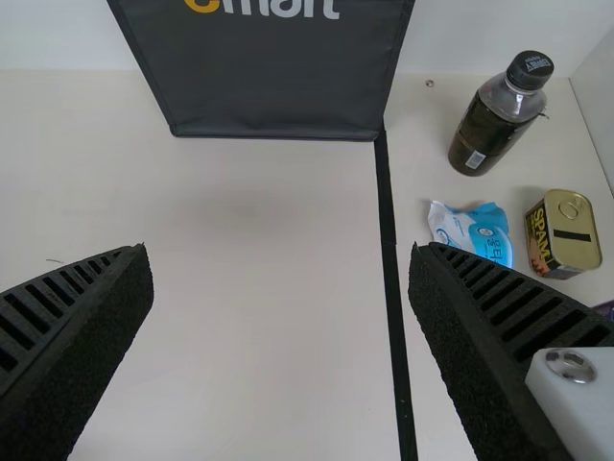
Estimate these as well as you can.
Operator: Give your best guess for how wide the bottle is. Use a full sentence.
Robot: The span of the bottle from edge to edge is 75 mm.
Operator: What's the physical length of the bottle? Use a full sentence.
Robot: From one end to the other, the bottle is roughly 170 mm.
